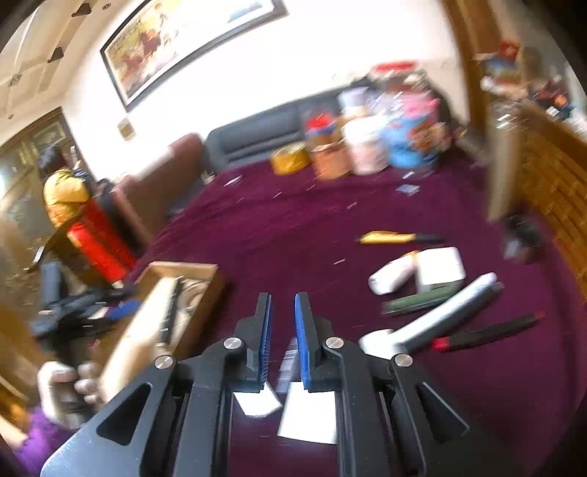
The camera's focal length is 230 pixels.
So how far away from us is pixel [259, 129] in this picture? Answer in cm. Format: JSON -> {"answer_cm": 148.1}
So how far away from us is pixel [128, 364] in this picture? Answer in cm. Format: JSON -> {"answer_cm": 27.1}
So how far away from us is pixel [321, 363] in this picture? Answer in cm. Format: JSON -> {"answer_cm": 7.1}
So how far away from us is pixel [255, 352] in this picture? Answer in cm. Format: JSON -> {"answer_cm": 7.6}
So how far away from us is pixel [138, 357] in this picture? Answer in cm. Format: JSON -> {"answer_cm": 27.7}
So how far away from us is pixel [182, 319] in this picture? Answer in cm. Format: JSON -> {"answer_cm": 31.6}
